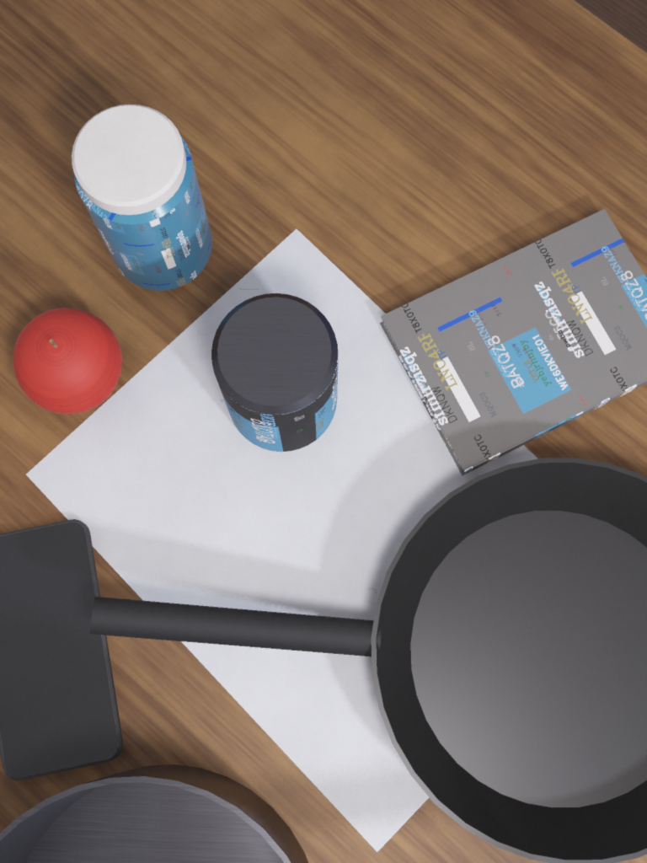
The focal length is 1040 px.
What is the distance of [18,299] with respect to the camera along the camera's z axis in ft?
2.391

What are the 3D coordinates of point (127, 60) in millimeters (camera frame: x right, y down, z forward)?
(-145, -274, 771)

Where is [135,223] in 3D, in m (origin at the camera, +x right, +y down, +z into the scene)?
(-0.111, -0.123, 0.617)

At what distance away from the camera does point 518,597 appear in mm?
675

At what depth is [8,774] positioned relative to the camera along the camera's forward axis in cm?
64.8

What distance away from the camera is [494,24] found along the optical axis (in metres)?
0.776

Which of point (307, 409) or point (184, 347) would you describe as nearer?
point (307, 409)

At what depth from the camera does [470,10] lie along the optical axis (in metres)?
0.779

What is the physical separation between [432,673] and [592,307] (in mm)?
268

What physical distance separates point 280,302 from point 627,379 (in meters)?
0.248

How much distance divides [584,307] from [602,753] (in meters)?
0.292

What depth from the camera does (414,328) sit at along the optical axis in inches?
27.83

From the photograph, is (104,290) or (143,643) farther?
(104,290)

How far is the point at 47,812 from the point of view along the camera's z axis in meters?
0.587

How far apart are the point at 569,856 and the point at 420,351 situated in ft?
1.067

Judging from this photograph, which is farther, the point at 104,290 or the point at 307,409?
the point at 104,290

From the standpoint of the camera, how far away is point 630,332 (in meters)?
0.705
